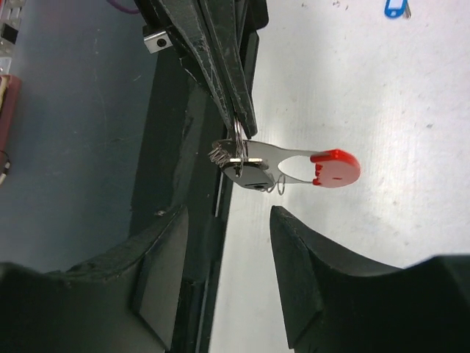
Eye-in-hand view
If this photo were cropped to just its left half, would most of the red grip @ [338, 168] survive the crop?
no
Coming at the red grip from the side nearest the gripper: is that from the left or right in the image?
left
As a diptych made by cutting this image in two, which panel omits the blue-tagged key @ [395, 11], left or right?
left
